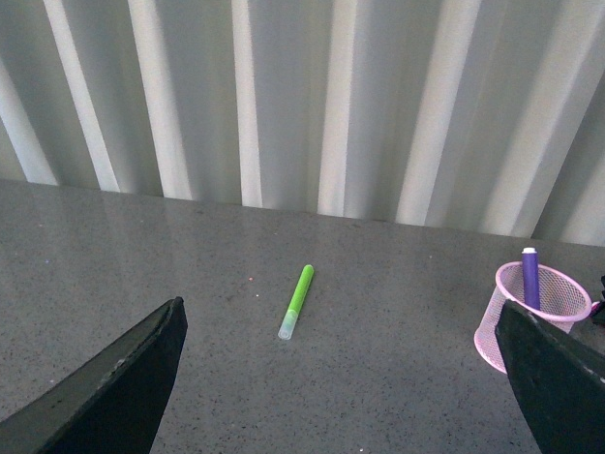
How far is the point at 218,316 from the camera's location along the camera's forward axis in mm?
476

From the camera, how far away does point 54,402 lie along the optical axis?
2.47 inches

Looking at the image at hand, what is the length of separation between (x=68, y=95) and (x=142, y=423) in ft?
2.487

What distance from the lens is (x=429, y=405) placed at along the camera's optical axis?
0.380m

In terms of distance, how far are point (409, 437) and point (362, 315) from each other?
0.162m

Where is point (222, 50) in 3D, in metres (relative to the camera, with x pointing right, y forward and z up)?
(-0.126, 0.608, 0.276)

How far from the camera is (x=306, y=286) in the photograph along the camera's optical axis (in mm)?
522

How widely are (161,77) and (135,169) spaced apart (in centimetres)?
21.7

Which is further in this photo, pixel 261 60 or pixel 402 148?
pixel 402 148

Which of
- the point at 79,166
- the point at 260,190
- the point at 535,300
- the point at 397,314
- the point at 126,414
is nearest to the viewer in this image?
the point at 126,414

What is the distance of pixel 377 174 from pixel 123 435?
0.639 meters

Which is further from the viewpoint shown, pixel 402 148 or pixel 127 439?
pixel 402 148

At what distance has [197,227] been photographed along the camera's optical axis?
0.653 meters

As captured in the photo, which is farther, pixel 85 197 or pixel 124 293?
pixel 85 197

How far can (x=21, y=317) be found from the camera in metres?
0.460

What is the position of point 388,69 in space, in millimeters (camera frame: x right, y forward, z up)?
(128, 577, 235)

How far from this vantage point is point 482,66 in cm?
55.3

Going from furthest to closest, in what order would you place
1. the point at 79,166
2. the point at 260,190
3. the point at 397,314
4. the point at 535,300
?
the point at 79,166
the point at 260,190
the point at 397,314
the point at 535,300

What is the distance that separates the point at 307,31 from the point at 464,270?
42.8 centimetres

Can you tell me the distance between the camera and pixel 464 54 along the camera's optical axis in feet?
1.722

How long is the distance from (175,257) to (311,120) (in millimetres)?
312

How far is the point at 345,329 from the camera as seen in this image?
1.527 feet

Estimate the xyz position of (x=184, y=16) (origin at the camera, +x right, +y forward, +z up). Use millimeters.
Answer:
(-177, 581, 315)
